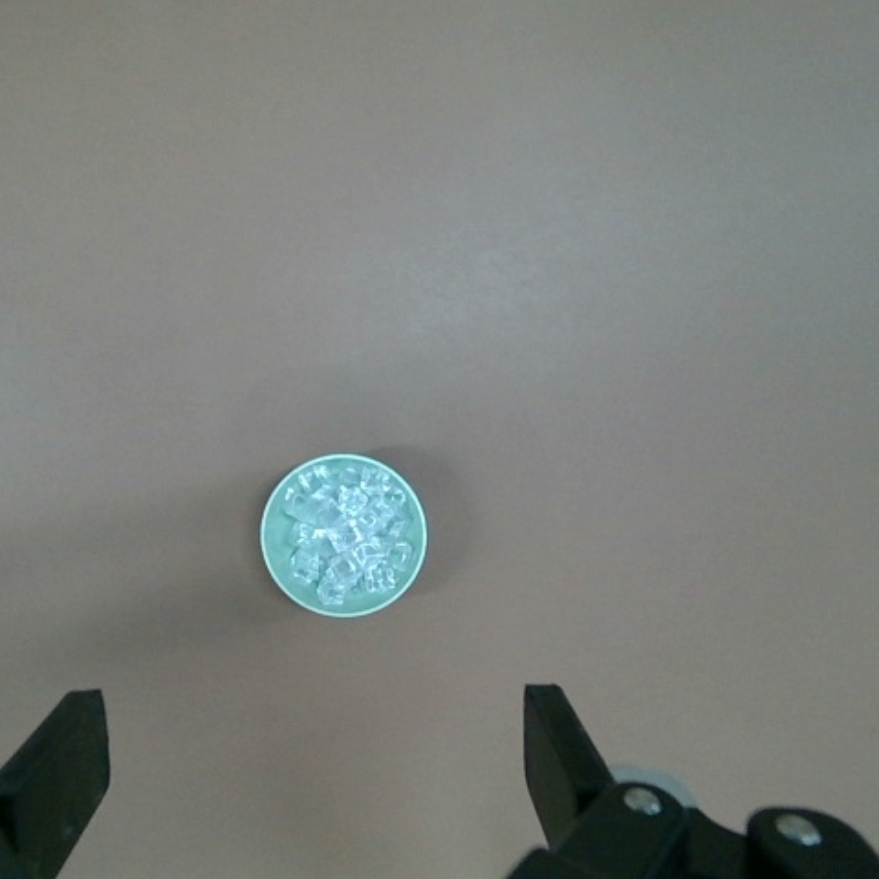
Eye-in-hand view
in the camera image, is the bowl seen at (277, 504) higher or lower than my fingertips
higher
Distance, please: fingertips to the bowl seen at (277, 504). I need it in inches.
approximately 16.5 inches
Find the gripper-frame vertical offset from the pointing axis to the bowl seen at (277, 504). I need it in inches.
1.5 inches down
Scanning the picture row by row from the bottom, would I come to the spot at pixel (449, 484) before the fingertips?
no
